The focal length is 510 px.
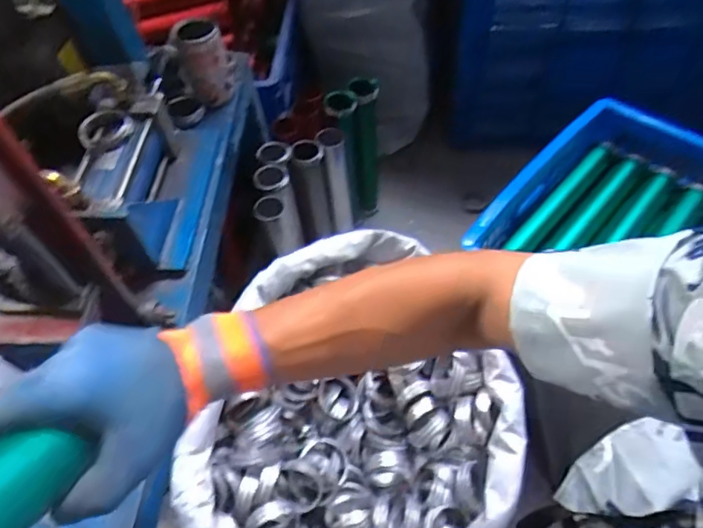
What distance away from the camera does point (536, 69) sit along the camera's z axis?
3.521 ft

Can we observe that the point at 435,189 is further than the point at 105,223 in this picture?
Yes

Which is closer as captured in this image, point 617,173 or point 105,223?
point 105,223

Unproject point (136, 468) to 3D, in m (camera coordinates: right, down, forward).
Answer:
(-0.135, 0.128, 0.321)

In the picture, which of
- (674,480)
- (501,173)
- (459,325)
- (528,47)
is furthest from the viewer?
(501,173)

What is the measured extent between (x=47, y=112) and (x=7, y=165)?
0.419 meters

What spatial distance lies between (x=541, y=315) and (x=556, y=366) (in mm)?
36

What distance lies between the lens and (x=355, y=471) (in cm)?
63.3

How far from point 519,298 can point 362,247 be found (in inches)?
12.50

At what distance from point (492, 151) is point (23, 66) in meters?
0.990

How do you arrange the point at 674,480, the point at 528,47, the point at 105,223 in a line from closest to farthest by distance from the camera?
the point at 674,480 < the point at 105,223 < the point at 528,47

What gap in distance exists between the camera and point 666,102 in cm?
115.4

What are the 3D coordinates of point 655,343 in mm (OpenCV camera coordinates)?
(170, 45, 287)

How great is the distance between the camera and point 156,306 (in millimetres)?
564

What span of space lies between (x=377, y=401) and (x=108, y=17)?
625mm

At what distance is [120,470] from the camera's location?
1.022ft

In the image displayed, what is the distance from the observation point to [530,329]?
0.335m

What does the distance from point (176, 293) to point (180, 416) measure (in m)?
0.279

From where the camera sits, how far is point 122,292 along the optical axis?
529mm

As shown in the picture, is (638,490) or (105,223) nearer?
(638,490)

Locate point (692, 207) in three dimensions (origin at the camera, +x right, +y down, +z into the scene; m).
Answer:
(0.564, -0.093, 0.847)

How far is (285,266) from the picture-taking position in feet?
2.031

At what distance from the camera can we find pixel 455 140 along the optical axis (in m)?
1.278
